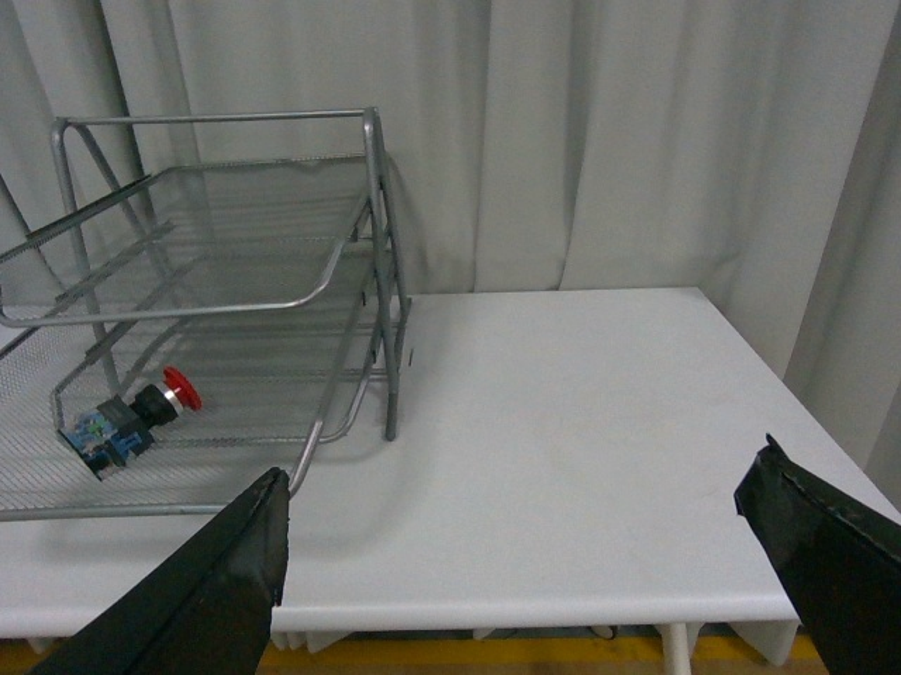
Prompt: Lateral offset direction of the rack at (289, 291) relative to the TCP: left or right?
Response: My answer: left.

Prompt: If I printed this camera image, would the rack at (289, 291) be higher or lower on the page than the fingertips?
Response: The rack at (289, 291) is higher in the camera image.

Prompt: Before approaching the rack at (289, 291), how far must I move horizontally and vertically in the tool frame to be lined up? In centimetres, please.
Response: The gripper should go 12.5 centimetres left and 9.8 centimetres down.

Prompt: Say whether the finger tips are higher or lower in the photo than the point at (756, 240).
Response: The finger tips are lower in the photo.

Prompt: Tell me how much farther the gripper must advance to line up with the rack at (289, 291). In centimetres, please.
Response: About 28.9 centimetres, forward only.

